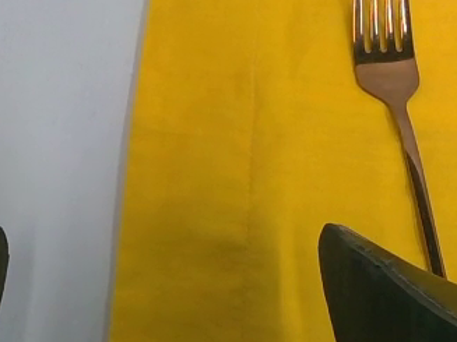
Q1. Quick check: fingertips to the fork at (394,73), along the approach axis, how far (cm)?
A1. 8.1

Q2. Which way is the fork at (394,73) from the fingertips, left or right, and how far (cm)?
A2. 8.9 to the right

